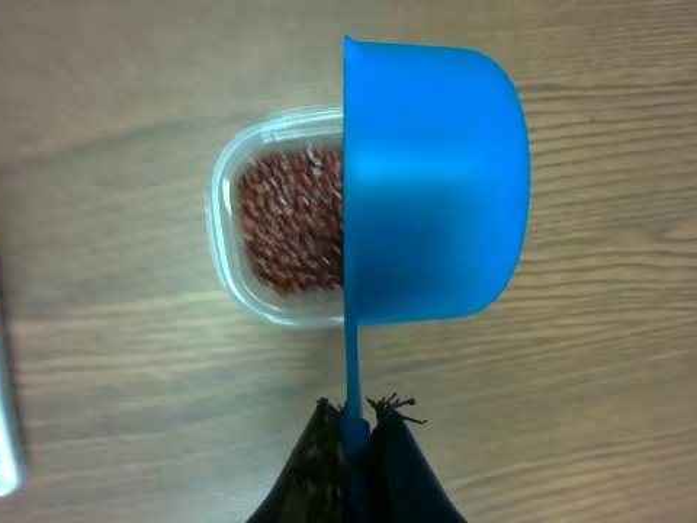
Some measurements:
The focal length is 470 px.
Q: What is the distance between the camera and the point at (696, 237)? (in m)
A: 0.364 m
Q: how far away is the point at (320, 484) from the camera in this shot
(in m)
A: 0.063 m
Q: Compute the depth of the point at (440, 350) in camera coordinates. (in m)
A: 0.348 m
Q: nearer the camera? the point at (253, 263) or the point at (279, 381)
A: the point at (253, 263)
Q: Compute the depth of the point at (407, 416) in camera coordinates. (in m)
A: 0.347 m
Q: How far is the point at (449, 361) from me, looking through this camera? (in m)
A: 0.349 m
